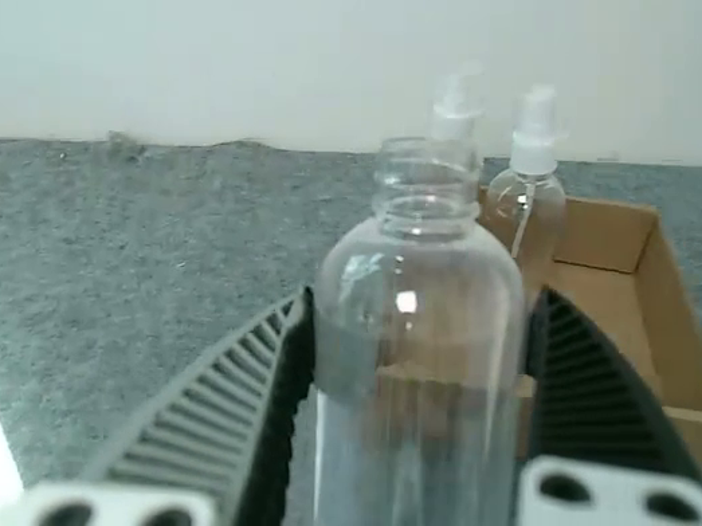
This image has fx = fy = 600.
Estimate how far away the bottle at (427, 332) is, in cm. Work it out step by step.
True span ≈ 4.1 cm
Opposite edges: (315, 331), (522, 333)
Span in the image = √((522 − 315)² + (333 − 331)²) = 207 px
Distance = focal length × true span ÷ span in the image = 600 × 4.1 ÷ 207 = 11.9 cm
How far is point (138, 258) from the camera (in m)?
0.394
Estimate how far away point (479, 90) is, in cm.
52.0
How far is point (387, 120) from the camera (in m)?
0.535
